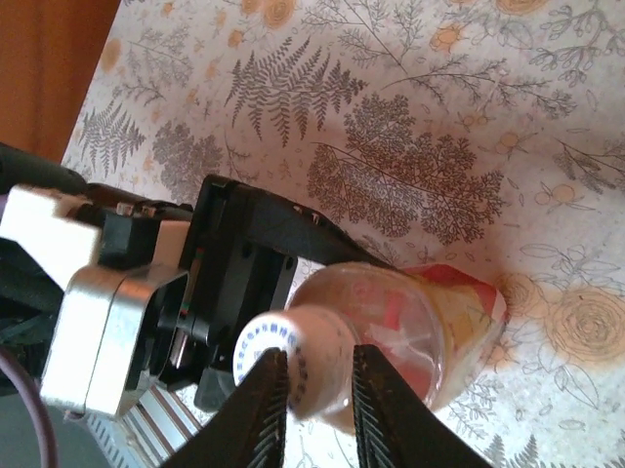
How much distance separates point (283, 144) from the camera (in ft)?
1.124

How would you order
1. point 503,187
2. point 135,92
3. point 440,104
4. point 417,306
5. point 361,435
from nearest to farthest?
point 361,435
point 417,306
point 503,187
point 440,104
point 135,92

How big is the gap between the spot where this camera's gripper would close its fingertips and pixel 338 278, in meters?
0.053

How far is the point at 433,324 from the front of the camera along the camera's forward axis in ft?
0.429

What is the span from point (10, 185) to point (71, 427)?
44.6cm

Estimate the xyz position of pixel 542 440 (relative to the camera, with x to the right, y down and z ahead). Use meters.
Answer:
(0.133, 0.118, 0.219)

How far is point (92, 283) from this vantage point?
4.05 inches

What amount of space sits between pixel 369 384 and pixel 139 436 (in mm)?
420

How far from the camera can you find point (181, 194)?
41.1cm

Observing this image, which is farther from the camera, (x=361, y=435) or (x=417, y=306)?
(x=417, y=306)

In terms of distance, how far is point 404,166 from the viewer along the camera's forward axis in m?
0.281

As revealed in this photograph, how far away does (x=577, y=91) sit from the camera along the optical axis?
0.228 m

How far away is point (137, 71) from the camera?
1.575ft

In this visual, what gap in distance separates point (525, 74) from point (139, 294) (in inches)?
10.32

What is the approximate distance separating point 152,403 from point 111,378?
343 millimetres

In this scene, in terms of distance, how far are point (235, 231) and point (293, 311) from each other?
0.069 m

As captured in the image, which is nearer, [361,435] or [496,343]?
[361,435]

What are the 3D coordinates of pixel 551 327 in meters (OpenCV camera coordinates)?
(0.140, 0.053, 0.223)

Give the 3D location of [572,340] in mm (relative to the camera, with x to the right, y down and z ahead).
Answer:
(149, 59, 217)

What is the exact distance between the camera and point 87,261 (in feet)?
0.365

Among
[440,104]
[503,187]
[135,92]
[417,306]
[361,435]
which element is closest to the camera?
[361,435]

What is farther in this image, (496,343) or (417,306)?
(496,343)

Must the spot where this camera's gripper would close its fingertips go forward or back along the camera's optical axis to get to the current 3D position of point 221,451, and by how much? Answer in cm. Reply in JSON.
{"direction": "back", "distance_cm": 4.4}

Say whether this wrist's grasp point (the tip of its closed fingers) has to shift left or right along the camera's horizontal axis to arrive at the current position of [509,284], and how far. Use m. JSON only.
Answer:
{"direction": "right", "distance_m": 0.120}

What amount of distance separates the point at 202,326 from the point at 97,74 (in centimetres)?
52.6

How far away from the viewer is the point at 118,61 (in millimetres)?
506

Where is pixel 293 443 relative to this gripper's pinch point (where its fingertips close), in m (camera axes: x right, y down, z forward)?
(-0.019, 0.135, 0.211)
